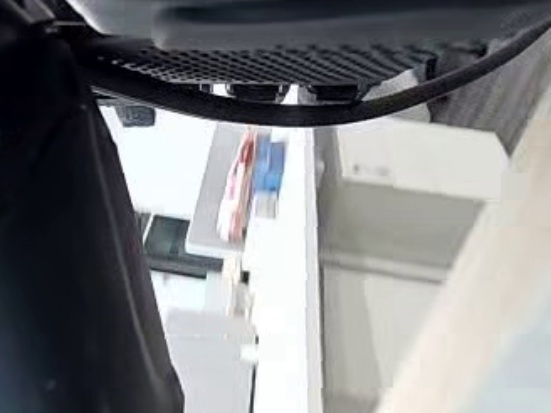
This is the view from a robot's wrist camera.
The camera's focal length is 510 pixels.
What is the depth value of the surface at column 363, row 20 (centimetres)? Maybe 5.6 centimetres.
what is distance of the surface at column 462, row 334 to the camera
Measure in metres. Estimated at 0.078 metres.
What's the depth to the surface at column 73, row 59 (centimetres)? 5.9 centimetres from the camera.
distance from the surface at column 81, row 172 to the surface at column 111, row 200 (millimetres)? Close to 9 millimetres.
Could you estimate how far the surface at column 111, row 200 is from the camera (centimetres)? Around 6.8 centimetres.
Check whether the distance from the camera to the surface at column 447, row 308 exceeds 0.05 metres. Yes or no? Yes
